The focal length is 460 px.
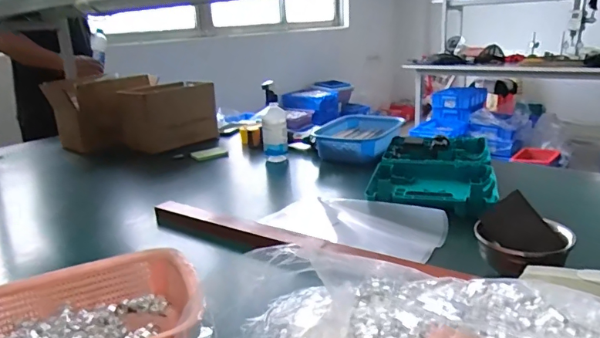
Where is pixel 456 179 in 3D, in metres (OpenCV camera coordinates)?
(0.341, 0.023, 1.000)

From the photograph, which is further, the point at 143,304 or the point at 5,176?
the point at 5,176

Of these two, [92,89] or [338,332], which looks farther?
[92,89]

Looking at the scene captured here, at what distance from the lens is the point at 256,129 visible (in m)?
1.410

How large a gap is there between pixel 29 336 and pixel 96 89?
3.171ft

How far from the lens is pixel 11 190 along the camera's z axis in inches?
50.39

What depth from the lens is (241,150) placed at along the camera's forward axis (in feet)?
4.864

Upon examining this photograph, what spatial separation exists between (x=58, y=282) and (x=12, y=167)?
3.078ft

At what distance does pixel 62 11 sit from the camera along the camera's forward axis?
1.345 m

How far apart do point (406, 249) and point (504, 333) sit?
1.002 feet

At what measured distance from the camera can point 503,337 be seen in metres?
0.459

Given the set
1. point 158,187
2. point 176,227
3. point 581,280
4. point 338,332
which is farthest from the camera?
point 158,187

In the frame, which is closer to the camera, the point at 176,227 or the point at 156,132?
the point at 176,227

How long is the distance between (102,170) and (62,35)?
41.4 cm

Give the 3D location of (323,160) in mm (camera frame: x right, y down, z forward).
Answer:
(64, -24, 1249)

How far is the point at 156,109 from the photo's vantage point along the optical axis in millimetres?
1317

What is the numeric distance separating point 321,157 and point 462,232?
19.72 inches

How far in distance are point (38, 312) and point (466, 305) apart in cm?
52.4

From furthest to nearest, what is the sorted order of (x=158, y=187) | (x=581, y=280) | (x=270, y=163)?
(x=158, y=187), (x=270, y=163), (x=581, y=280)

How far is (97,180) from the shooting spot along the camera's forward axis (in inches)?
55.68

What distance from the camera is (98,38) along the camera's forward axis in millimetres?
1711

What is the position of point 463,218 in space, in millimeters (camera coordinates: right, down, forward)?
(297, 91, 840)

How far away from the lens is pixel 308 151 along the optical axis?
1331 mm
